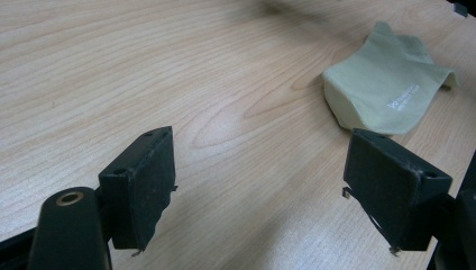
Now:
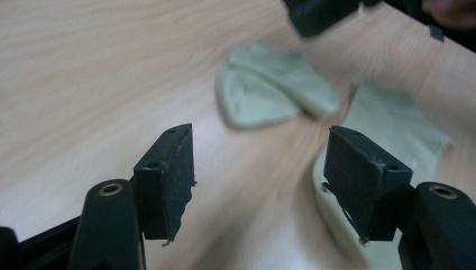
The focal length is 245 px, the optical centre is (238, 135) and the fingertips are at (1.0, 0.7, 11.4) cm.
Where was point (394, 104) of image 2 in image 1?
[405, 45]
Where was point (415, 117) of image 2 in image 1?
[425, 60]
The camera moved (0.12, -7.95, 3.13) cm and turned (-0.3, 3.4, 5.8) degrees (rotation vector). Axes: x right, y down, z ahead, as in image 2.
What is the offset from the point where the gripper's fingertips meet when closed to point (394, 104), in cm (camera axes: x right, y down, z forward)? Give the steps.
Match in image 1: (405, 45)
Lens distortion: small
Without the rotation = (405, 45) rotated by (0.3, -3.4, -5.8) degrees = (375, 32)
Shift in y = 32 - 104 = -72 px
Pixels from centre = 32 - 135 = -103 px
Depth = (focal length · move down - pixels from centre · move ahead) / shift = (245 · (-7.95) - (-103) · 3.13) / (-72) = (-1947.75 - (-322.39)) / (-72) = -1625.36 / (-72) = 22.6 cm
Right of the camera ≈ 14.6 cm
Down from the camera ≈ -2.9 cm
From the fingertips = (right, down, depth) - fingertips = (14.6, -2.9, 22.6) - (1.0, 0.7, 11.4) = (13.6, -3.6, 11.2) cm
Between the fingers? no
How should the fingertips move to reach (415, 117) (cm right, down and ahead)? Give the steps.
Match in image 1: (425, 60)
Lens distortion: small
Without the rotation = (425, 60) rotated by (0.3, -3.4, -5.8) degrees = (395, 45)
Shift in y = 45 - 117 = -72 px
Pixels from centre = 45 - 135 = -90 px
Depth = (focal length · move down - pixels from centre · move ahead) / shift = (245 · (-7.95) - (-90) · 3.13) / (-72) = (-1947.75 - (-281.7)) / (-72) = -1666.05 / (-72) = 23.1 cm
Right of the camera ≈ 17.0 cm
Down from the camera ≈ -1.7 cm
From the fingertips = (right, down, depth) - fingertips = (17.0, -1.7, 23.1) - (1.0, 0.7, 11.4) = (16.0, -2.4, 11.7) cm
Between the fingers? no
